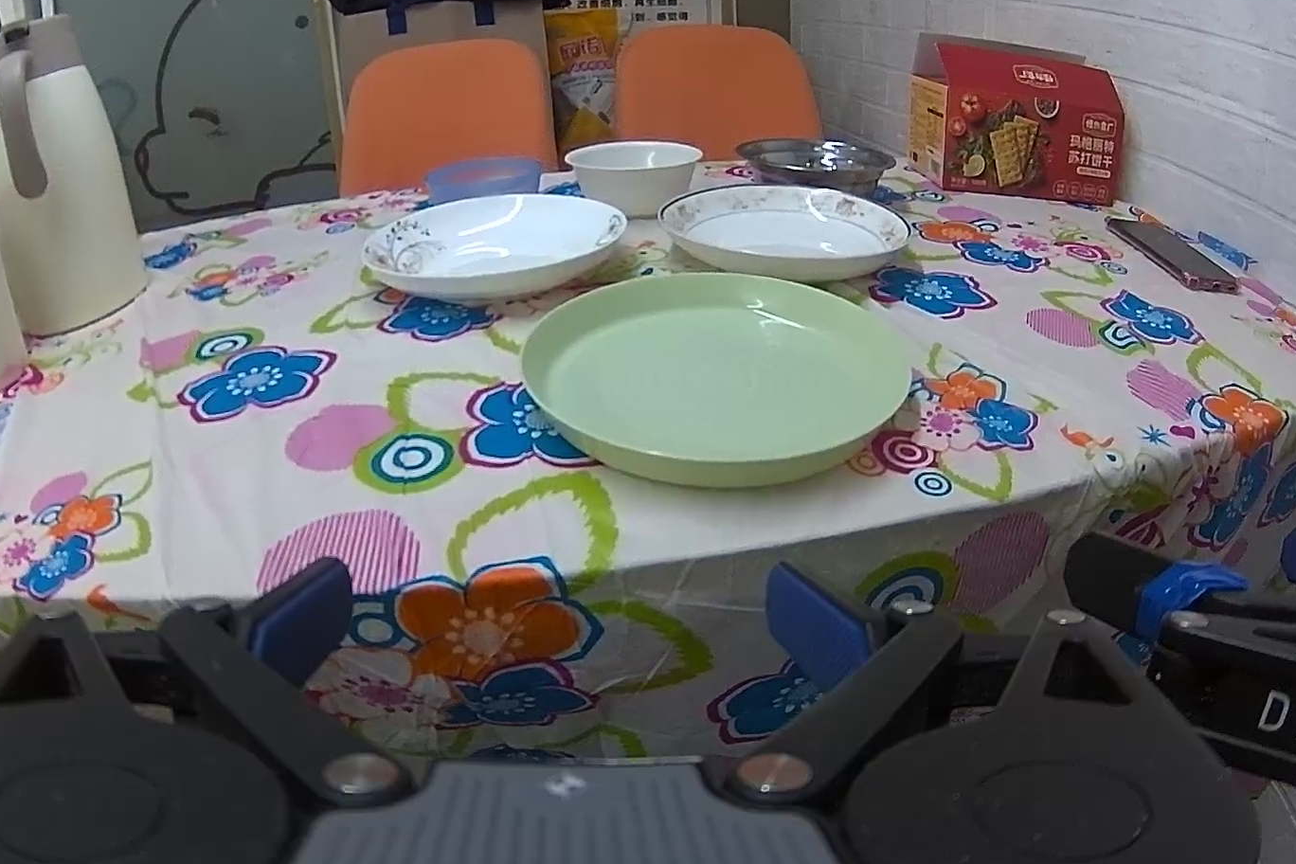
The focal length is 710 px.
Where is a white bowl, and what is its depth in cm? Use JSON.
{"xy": [636, 178], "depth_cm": 52.6}
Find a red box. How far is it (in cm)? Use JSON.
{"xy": [999, 118], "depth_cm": 57.3}
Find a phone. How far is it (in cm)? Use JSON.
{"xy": [1157, 243], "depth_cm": 46.3}
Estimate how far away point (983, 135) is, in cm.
58.5
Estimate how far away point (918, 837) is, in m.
0.047
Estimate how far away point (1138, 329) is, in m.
0.350
